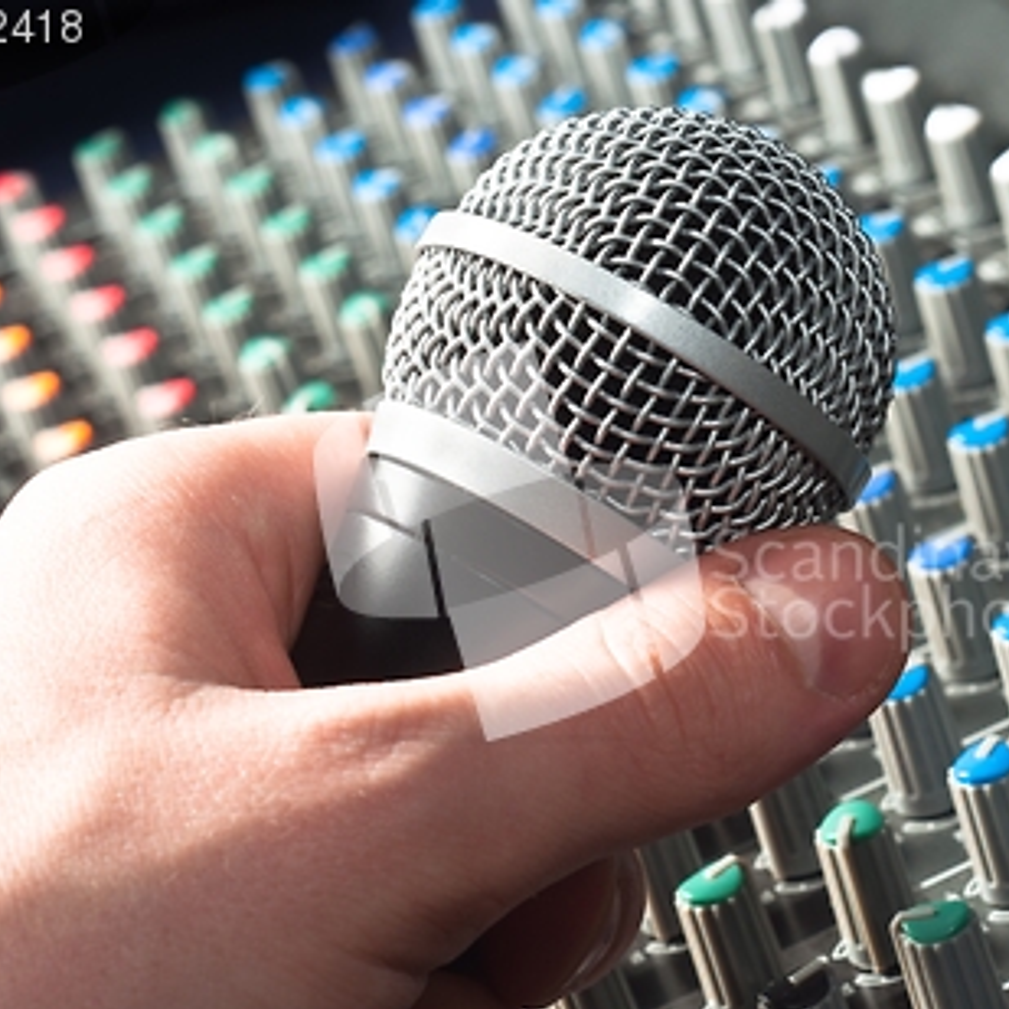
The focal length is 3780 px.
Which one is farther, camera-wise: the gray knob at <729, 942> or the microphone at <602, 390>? the gray knob
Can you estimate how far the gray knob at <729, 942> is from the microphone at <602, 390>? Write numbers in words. nine centimetres
